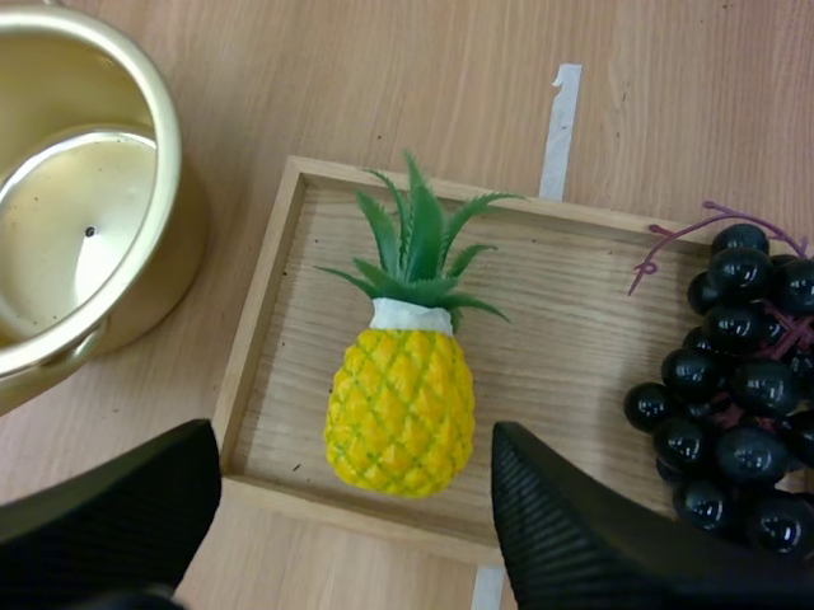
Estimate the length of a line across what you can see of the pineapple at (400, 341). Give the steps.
True size ~ 11.0 cm
Opposite edges: (365, 488), (436, 198)
Size in pixels = sqrt((436 - 365)**2 + (488 - 198)**2) = 299 px
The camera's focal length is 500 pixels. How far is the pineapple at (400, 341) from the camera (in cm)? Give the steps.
Depth = focal length * true size / size in pixels = 500 * 11.0 / 299 = 18.4 cm
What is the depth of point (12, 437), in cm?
24.8
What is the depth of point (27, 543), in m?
0.061
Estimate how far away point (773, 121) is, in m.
0.251
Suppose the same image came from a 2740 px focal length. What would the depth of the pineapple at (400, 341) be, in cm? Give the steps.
Depth = focal length * true size / size in pixels = 2740 * 11.0 / 299 = 100.8 cm
